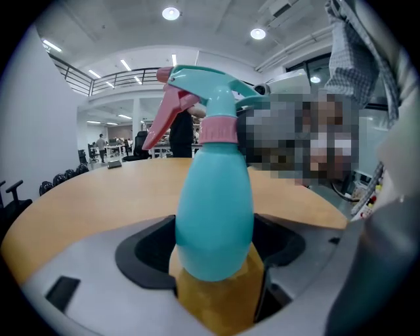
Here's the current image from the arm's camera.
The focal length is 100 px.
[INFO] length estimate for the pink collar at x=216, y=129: 2.5 centimeters
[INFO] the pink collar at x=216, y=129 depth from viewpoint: 6.5 centimeters
